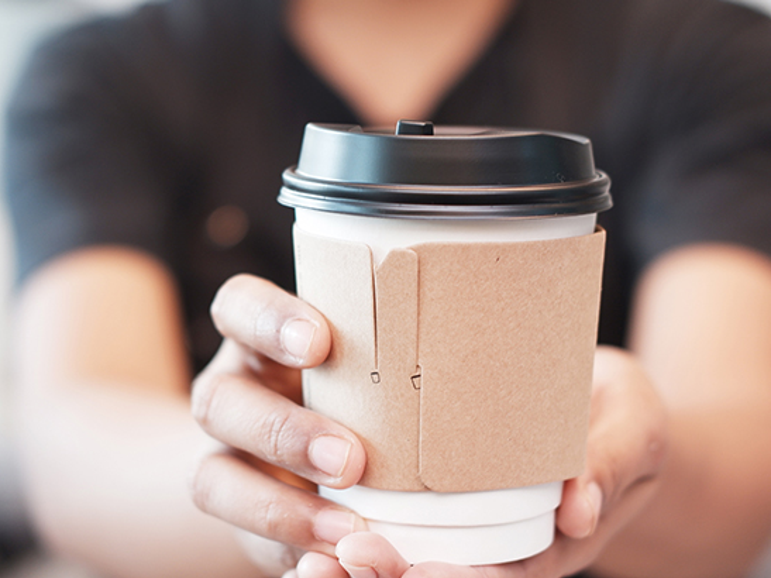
What depth would a depth sensor at the camera report for the white paper cup at 453,333, in millimetres? Leave out the unit.
Answer: 430
Can you estimate how far the spot at 636,396 is from the white paper cup at 453,333, in millimetres? Leave out the unit.
Answer: 101
distance from camera to the kraft paper sleeve at 458,355, in millimetres? Leave out the unit.
Answer: 433
Quick one: depth of the spot at 582,503, in millimetres? Leave out the unit.
Answer: 461
What depth would a depth sensor at the camera report for the black plastic lid at 444,172, in millimetres? Leave out the unit.
Answer: 414
Depth of the spot at 367,481 from the viewer, in millimetres? Leave out the unit.
Answer: 446
